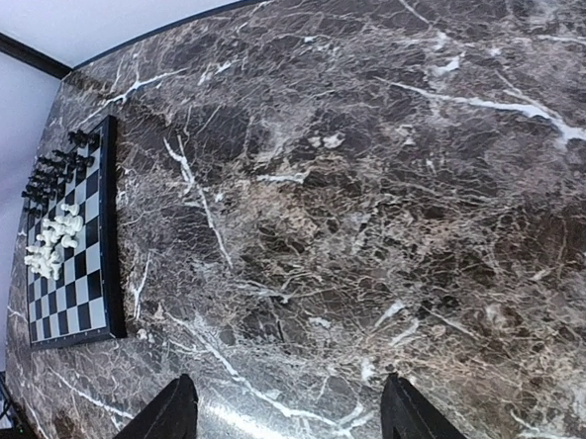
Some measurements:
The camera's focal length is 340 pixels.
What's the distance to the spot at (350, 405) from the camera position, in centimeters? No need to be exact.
I'd say 20 cm.
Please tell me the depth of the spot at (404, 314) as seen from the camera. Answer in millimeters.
Roughly 201 mm from the viewpoint.
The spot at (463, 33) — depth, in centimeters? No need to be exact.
I'd say 21 cm.
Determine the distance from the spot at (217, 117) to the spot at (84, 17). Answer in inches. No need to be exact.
Close to 15 in.
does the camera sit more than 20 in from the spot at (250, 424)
nope
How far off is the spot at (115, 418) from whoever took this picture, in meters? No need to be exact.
I'd estimate 0.31 m.
